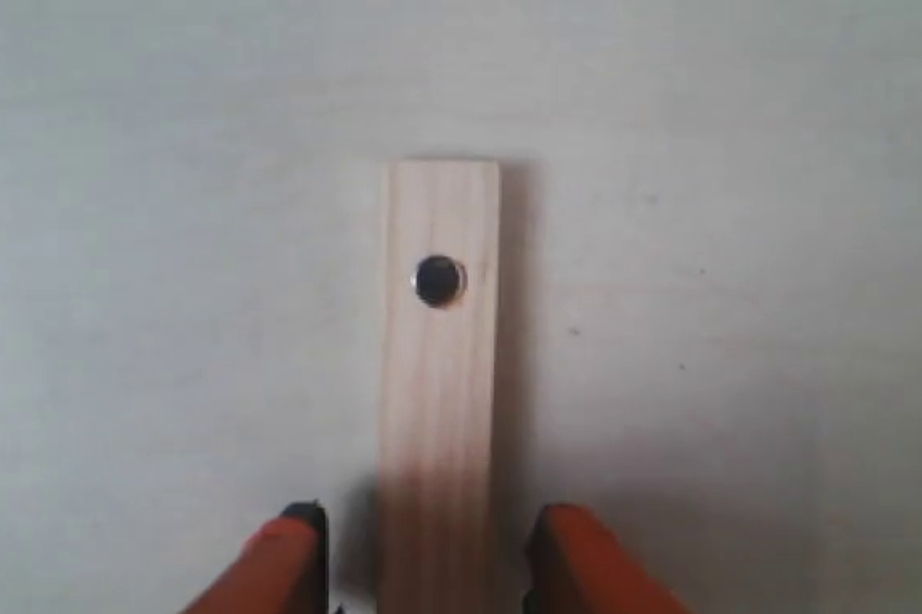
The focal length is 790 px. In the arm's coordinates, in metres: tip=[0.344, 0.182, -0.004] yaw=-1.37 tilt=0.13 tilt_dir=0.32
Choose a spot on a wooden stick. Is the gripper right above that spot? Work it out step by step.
Wooden stick: pixel (440, 201)
Going straight down, the gripper lands at: (437, 560)
Gap right in the image ≈ -0.001 m
Gap up in the image ≈ 0.053 m
Image right, in the arm's axes = (cos(yaw), sin(yaw)) = (cos(-1.37), sin(-1.37)) = (0.199, -0.980)
Image up, in the arm's axes = (-sin(yaw), cos(yaw)) = (0.980, 0.199)
Move = gap right × image right + gap up × image up = -0.001 × (0.199, -0.980) + 0.053 × (0.980, 0.199) = (0.052, 0.012) m
Target = tip + move = (0.344, 0.182) + (0.052, 0.012) = (0.396, 0.194) m
Length of the move = √(0.052² + 0.012²) = 0.053 m
Lined up (within 0.02 m)? 0.053 ≥ 0.02, so no
